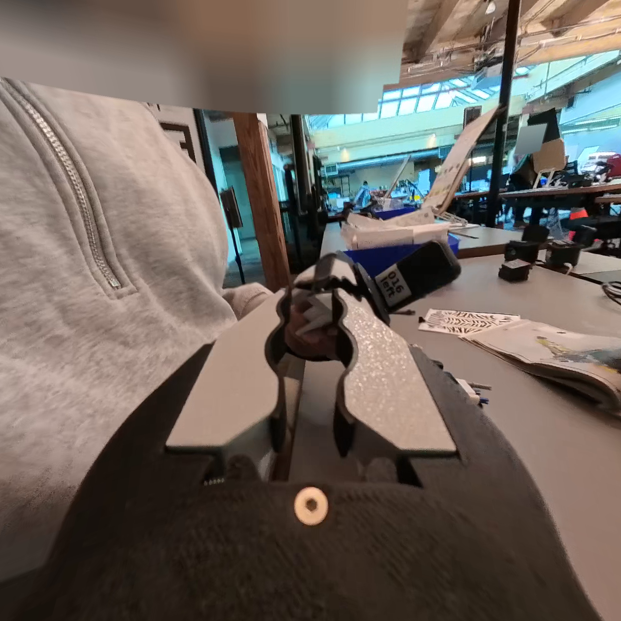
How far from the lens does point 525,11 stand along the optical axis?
4.24 m

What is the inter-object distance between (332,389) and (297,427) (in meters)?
0.07

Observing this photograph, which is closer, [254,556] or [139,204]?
[254,556]

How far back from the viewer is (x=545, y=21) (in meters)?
4.84

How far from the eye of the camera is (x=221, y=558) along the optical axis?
0.142 ft

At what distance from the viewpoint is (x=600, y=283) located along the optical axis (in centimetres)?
57.2

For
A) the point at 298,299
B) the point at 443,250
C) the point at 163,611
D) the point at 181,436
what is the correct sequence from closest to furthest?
the point at 163,611
the point at 181,436
the point at 298,299
the point at 443,250

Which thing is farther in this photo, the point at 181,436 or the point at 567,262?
the point at 567,262

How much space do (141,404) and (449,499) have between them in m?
0.07

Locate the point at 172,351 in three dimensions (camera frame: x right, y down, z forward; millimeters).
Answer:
(-100, 30, 202)

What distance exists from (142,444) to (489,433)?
81 mm

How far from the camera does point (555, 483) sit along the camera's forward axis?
21.1 centimetres

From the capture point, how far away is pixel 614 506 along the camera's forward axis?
0.19 m

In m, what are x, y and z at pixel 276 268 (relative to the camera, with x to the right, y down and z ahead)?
(-0.270, -0.326, 2.190)

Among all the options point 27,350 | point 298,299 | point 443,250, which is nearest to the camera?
point 27,350

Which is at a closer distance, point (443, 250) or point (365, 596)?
point (365, 596)

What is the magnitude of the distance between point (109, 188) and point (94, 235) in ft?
0.11

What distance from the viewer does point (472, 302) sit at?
22.07 inches

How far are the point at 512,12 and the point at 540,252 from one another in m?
1.37

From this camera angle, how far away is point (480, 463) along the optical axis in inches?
2.34

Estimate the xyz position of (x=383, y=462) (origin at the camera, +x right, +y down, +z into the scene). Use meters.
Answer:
(0.016, 0.033, 0.059)

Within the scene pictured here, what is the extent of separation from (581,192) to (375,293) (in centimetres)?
261.9

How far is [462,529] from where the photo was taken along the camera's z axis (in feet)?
0.15
